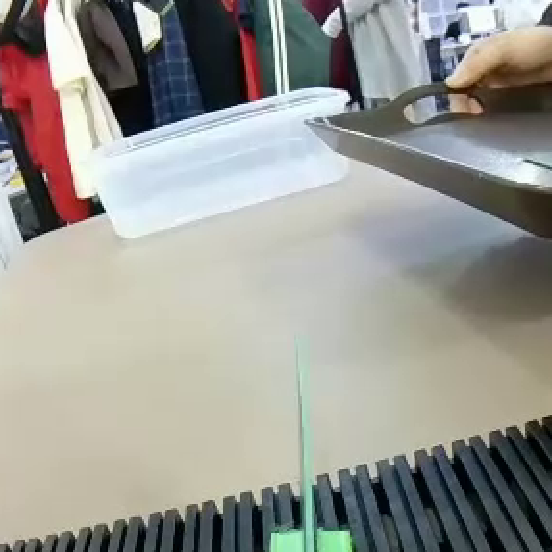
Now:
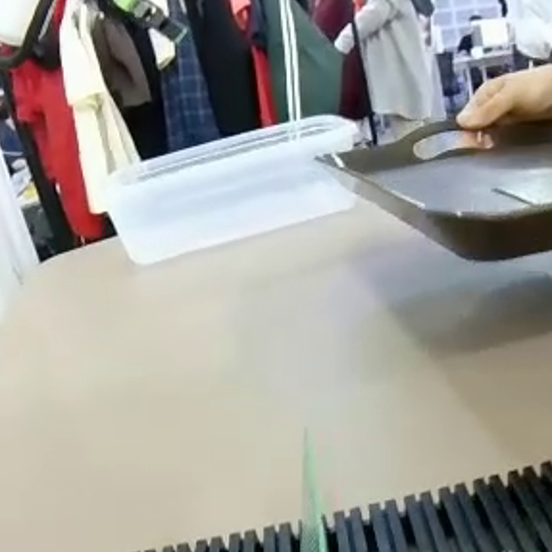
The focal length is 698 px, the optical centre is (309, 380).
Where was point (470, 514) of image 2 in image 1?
[489, 467]
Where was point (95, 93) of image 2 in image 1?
[80, 77]
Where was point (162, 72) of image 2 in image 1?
[148, 55]
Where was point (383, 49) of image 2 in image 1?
[371, 33]
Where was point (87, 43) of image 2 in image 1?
[72, 26]
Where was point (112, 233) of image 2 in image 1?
[100, 212]
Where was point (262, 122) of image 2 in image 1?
[250, 99]
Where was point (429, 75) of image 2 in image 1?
[417, 60]
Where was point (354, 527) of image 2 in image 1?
[362, 486]
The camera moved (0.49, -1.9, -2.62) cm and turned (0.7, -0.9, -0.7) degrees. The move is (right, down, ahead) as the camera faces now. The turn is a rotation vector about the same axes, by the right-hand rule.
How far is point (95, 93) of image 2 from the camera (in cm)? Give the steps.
Match in image 1: (80, 77)
Lens distortion: too large to triangulate
Estimated depth ≈ 180.0 cm
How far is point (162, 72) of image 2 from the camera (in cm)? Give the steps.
Match in image 1: (148, 55)
Lens distortion: too large to triangulate
Estimated depth ≈ 183.0 cm
